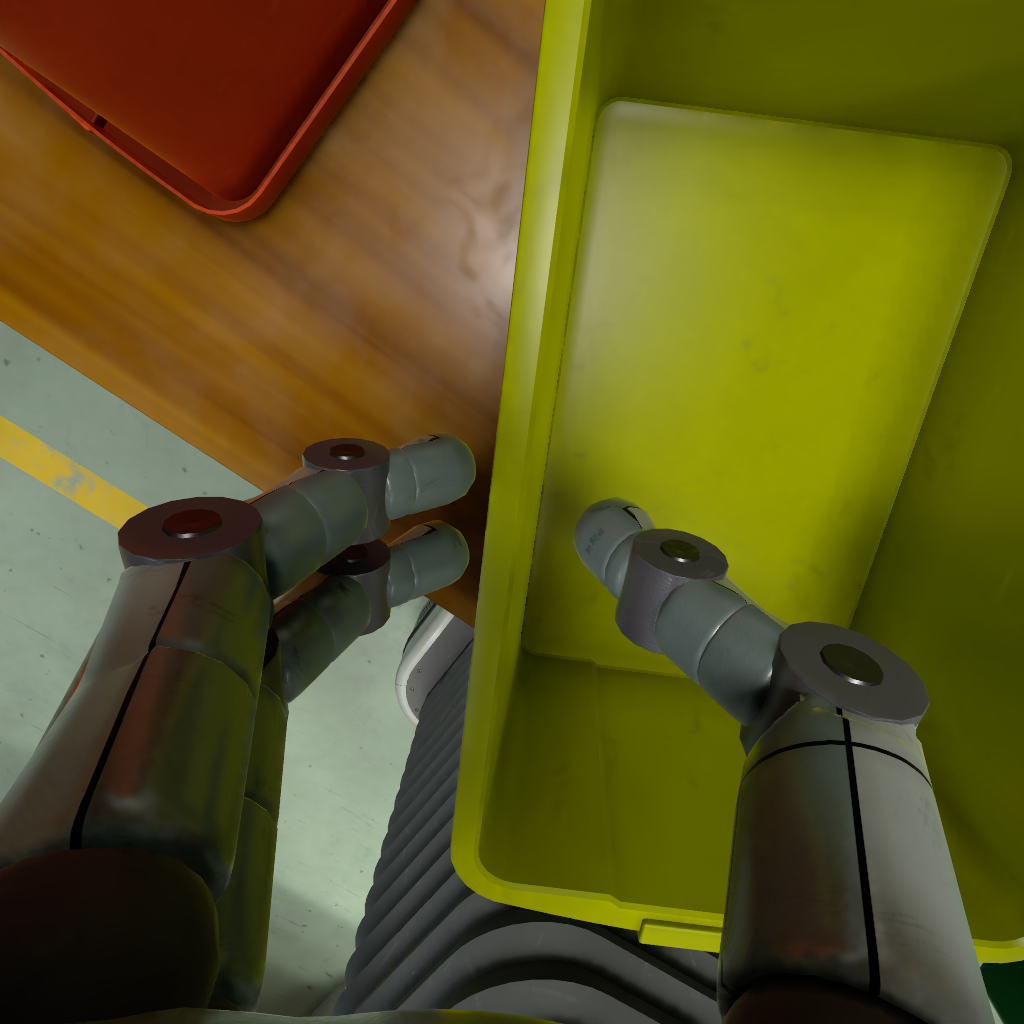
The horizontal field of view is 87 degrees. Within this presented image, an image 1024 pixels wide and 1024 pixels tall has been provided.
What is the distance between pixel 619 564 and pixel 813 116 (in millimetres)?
254

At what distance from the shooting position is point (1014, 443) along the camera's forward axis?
0.770 ft

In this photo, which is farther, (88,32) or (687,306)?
(687,306)

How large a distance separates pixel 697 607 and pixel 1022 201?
0.29 meters

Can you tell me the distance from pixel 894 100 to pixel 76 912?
327mm

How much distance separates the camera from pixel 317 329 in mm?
285

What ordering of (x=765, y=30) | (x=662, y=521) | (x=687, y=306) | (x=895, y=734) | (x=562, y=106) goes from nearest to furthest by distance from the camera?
(x=895, y=734) < (x=562, y=106) < (x=765, y=30) < (x=687, y=306) < (x=662, y=521)

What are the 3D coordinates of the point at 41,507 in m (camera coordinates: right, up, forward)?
(-1.082, 0.010, 1.242)

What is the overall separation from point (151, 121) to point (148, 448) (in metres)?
1.20

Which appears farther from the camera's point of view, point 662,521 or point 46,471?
point 46,471

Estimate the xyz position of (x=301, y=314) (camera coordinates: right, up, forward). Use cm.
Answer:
(-11.0, 10.3, 28.3)

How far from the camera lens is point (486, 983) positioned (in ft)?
1.31

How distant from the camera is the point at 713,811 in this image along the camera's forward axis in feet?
0.82

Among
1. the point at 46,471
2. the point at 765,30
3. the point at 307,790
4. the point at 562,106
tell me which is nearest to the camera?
the point at 562,106

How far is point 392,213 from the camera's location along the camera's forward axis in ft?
0.87

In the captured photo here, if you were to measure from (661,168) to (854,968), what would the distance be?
0.29 m

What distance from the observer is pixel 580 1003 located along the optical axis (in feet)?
1.25

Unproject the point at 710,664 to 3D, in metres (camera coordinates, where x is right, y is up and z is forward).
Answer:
(0.033, -0.025, 0.089)

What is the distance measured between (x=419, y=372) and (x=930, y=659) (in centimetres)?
29.6

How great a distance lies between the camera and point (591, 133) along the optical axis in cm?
23.4

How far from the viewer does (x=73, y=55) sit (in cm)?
16.0

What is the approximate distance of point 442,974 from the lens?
438 mm

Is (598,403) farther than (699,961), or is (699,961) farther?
(699,961)
